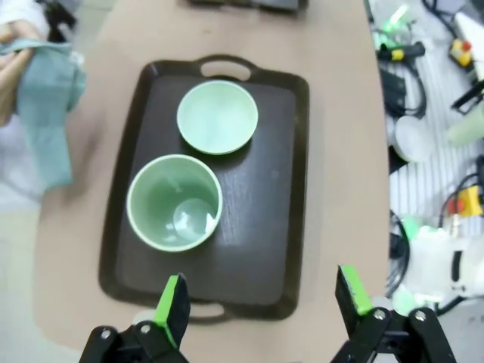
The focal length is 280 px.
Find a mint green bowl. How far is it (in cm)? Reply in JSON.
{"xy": [217, 117], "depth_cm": 41.3}
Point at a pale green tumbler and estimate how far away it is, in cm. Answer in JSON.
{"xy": [173, 203], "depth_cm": 37.2}
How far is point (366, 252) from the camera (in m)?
0.41
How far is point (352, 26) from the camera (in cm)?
51.3
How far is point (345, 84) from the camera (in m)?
0.47
